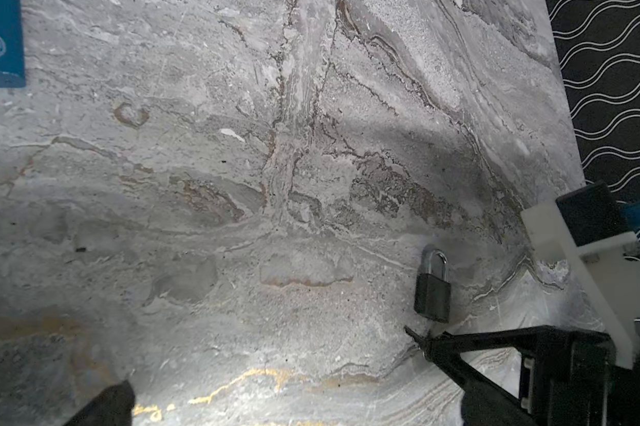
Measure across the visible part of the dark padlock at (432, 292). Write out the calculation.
Actual size ≈ 5.4 cm
Edges: (431, 319), (436, 249)
Apparent size = sqrt((436 - 431)^2 + (319 - 249)^2) = 70 px
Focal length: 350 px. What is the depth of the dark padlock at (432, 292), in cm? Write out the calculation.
Depth = focal length * actual size / apparent size = 350 * 5.4 / 70 = 27.0 cm
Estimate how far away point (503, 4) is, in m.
0.449
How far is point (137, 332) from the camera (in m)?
0.150
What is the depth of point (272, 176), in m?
0.202
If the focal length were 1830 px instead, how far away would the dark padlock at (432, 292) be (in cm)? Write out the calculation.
Depth = focal length * actual size / apparent size = 1830 * 5.4 / 70 = 141.2 cm
